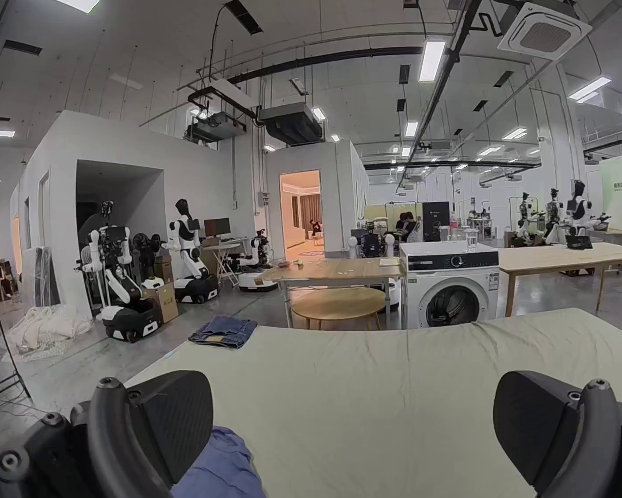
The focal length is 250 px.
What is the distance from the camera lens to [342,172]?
6.27 meters

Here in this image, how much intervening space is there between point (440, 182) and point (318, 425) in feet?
27.12

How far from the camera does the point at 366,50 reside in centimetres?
312.6

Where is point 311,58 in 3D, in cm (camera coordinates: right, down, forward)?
(-10.9, -306.7, 334.2)

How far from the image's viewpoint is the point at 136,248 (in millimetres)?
4091

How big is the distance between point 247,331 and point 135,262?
423.7cm

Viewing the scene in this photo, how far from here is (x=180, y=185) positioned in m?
4.83

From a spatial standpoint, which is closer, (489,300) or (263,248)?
(489,300)

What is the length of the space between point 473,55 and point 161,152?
7535 mm

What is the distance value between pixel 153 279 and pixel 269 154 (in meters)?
4.90

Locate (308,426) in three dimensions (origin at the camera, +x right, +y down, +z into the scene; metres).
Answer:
(-0.022, 0.446, 0.535)

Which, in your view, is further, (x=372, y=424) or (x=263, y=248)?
(x=263, y=248)

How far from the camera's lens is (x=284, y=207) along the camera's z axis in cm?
708.8

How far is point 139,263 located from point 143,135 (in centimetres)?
231.9

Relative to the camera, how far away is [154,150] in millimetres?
4089

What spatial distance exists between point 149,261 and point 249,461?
4.40m

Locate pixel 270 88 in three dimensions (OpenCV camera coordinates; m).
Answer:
(-1.220, -4.273, 5.899)

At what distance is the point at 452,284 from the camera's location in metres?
1.30

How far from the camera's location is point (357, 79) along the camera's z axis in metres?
6.17

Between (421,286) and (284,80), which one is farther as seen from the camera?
(284,80)

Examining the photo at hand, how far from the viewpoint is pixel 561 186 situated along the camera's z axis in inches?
151.18

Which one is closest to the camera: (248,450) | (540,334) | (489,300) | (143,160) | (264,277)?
(248,450)

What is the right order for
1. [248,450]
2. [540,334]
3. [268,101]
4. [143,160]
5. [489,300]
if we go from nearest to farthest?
[248,450]
[540,334]
[489,300]
[143,160]
[268,101]
